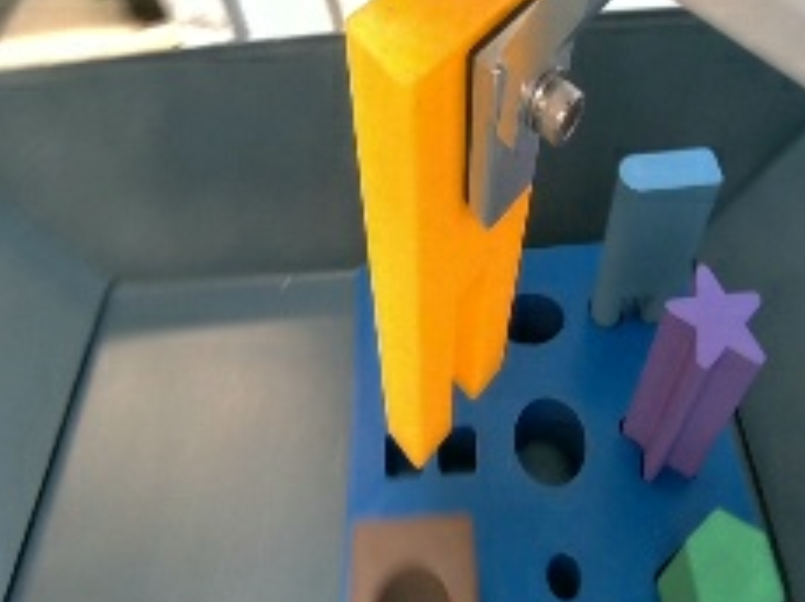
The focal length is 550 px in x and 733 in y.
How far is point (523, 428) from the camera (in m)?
0.36
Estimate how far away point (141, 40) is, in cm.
117.8
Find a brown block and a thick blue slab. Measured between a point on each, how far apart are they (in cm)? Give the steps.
Brown block: at (414, 579), depth ≈ 21.6 cm
Thick blue slab: at (621, 526), depth ≈ 30.5 cm
Offset in the image plane ≈ 11.4 cm
Depth offset = 30.5 - 21.6 = 8.9 cm
Total distance = √(offset in the image plane² + depth offset²) = √(11.4² + 8.9²) = 14.5 cm
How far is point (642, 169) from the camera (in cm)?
28.9
